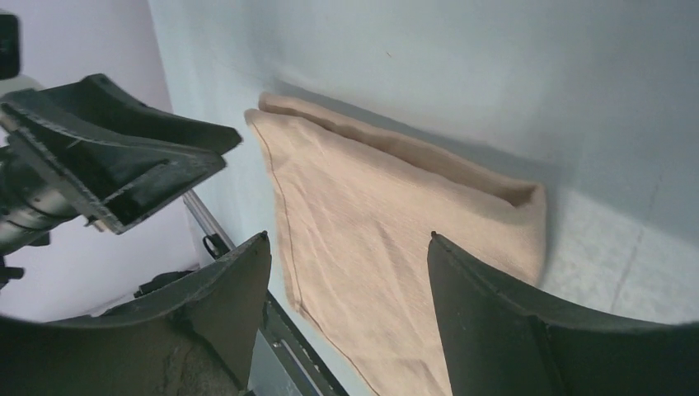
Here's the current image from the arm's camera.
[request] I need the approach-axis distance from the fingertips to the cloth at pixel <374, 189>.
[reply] Approx. 6.4 cm.
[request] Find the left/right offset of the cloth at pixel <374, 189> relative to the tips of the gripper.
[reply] Probably 1.6 cm right.
